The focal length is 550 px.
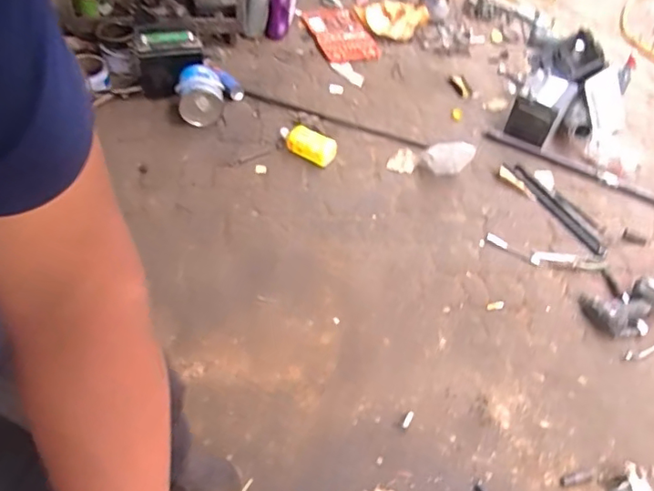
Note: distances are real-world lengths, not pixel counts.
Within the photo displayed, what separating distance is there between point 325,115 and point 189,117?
539 millimetres

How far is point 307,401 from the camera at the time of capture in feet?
4.574

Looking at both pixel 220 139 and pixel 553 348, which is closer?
pixel 553 348

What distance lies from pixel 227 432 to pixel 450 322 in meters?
0.682

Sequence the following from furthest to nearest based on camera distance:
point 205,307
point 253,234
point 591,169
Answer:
point 591,169
point 253,234
point 205,307

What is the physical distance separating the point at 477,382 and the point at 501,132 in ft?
3.617

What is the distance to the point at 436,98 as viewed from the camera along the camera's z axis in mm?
2374

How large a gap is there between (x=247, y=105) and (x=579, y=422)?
1.615m

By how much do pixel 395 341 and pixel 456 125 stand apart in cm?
107.1

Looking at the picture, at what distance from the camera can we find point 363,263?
68.77 inches

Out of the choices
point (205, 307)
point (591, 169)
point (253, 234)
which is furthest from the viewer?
point (591, 169)

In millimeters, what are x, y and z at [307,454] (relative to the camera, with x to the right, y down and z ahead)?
(-45, 488, 1305)

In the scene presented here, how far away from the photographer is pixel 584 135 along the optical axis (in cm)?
206.7

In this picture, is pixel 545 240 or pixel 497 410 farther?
pixel 545 240

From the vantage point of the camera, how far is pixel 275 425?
1.354m

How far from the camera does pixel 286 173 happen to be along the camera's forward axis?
196.6 centimetres

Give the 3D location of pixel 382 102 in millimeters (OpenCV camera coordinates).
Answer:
(233, -604, 2324)

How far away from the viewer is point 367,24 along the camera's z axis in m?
2.677

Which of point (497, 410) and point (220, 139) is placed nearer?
point (497, 410)

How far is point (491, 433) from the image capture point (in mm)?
1361

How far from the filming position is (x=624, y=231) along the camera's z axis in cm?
180.6

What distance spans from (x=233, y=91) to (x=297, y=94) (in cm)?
27.2

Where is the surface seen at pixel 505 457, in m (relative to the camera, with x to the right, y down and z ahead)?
(0.427, 0.505, 1.318)
